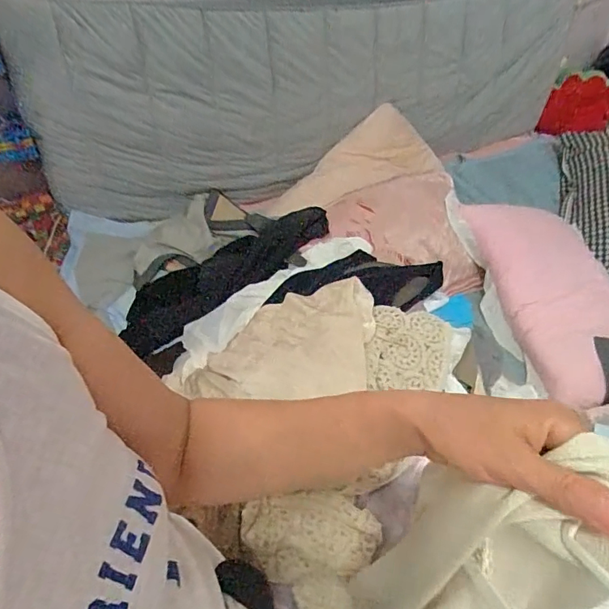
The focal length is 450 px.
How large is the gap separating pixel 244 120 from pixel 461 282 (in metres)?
0.782

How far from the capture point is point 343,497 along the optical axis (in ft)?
2.233

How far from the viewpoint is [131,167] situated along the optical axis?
1.256 m

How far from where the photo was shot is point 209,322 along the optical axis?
3.463ft

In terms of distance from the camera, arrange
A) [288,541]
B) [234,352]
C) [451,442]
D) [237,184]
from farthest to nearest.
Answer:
[237,184] > [234,352] > [288,541] > [451,442]

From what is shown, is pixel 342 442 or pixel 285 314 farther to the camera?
pixel 285 314

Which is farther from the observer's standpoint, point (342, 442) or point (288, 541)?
point (288, 541)

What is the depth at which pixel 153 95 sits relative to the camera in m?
1.158

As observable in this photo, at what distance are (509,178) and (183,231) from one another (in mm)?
1190

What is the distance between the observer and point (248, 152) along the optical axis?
4.504 feet

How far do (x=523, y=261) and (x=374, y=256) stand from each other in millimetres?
423

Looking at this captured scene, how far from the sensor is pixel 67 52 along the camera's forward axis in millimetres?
1049

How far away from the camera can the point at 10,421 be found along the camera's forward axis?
198mm

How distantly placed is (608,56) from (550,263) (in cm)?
145.5

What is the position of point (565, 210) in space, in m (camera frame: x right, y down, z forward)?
(0.928, -0.335, 1.593)

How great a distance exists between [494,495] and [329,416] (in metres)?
0.117

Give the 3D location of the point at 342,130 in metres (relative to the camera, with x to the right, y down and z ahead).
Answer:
(0.122, -0.556, 1.457)

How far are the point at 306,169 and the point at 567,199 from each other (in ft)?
3.106

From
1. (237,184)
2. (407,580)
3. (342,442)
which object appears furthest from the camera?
(237,184)

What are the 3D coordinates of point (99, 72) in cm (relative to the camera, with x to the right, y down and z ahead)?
(-47.3, -53.8, 108.3)

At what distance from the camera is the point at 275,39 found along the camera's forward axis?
4.061 ft

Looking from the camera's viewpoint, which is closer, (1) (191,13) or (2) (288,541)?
(2) (288,541)

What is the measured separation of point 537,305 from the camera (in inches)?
44.50
